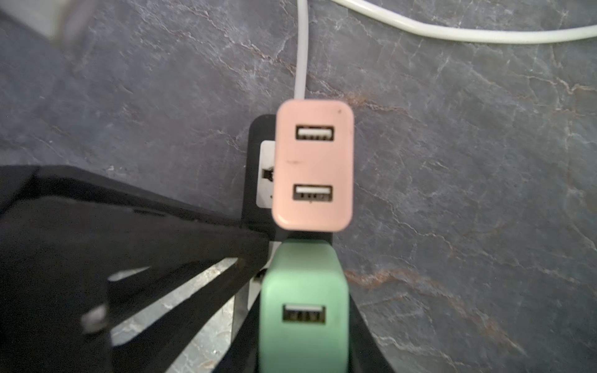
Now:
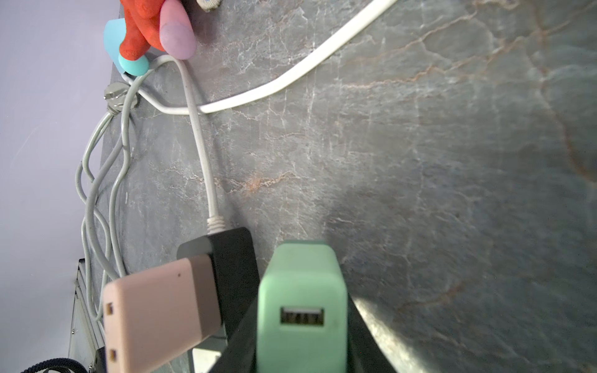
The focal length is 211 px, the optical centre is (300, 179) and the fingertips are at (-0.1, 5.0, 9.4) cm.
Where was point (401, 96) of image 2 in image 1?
[507, 103]
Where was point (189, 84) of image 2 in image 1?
out of view
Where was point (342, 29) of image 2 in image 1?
[486, 31]
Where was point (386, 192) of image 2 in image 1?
[479, 157]
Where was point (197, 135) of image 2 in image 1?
[304, 7]
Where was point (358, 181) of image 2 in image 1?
[462, 142]
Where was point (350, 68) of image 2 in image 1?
[481, 62]
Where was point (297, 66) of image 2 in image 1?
[442, 29]
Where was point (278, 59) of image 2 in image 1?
[423, 8]
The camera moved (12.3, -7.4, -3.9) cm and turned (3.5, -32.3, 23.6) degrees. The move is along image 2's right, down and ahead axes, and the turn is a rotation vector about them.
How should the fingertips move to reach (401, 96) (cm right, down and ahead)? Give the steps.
Match in image 1: (507, 103)
Lens distortion: small
Without the rotation = (507, 103) rotated by (-3.5, 32.3, -23.6) degrees = (894, -220)
Parallax in x = 894 − 401 = 493 px
Pixels from centre = 894 − 300 = 594 px
Depth = (focal length × move right − pixels from centre × move ahead) ÷ parallax = (211 × 12.3 − 594 × (-3.9)) ÷ 493 = (2595.3 − (-2316.6)) ÷ 493 = 4911.9 ÷ 493 = 10.0 cm
Right of the camera ≈ 4.8 cm
Down from the camera ≈ -3.7 cm
From the fingertips = (right, down, depth) − fingertips = (4.8, -3.7, 10.0) − (-0.1, 5.0, 9.4) = (4.9, -8.7, 0.6) cm
Is that point where the fingertips would close? no
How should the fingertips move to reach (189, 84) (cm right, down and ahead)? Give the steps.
Match in image 1: out of view, so can't triangulate
Depth by eye ≈ 19.6 cm
Right of the camera ≈ -10.4 cm
Down from the camera ≈ -8.3 cm
From the fingertips = (right, down, depth) − fingertips = (-10.4, -8.3, 19.6) − (-0.1, 5.0, 9.4) = (-10.3, -13.3, 10.2) cm
Is that point where the fingertips would close? no
